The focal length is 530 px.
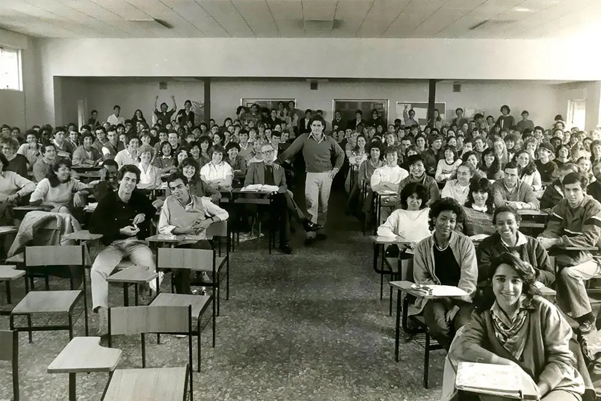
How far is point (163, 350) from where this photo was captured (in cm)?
367

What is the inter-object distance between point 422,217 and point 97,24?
749 cm

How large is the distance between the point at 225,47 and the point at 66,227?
6.66 meters

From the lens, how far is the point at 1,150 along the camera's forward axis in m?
6.87

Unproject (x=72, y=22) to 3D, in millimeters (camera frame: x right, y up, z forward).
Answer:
(-3977, 3102, 9305)

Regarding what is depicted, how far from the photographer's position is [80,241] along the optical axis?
15.0ft

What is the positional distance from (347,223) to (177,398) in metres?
6.19

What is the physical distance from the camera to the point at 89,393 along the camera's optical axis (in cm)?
304

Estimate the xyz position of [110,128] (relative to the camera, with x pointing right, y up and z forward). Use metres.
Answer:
(-3.72, 1.41, 10.41)

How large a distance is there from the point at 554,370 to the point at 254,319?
8.03 ft

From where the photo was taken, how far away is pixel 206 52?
10.8m

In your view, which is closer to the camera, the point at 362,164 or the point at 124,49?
the point at 362,164

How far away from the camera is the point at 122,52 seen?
1101 cm

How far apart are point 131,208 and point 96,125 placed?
353 inches

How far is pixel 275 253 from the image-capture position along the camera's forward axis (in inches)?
247

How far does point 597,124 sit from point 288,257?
28.3ft

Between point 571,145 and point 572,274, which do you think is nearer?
point 572,274

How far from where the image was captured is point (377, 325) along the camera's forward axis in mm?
4137

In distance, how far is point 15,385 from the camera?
89.8 inches

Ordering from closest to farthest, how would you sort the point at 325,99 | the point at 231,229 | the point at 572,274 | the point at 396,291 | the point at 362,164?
the point at 572,274 < the point at 396,291 < the point at 231,229 < the point at 362,164 < the point at 325,99

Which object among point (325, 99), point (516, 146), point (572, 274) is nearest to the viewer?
point (572, 274)

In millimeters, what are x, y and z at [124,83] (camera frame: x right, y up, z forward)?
(-4968, 3321, 15062)

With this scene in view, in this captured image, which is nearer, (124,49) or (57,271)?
(57,271)
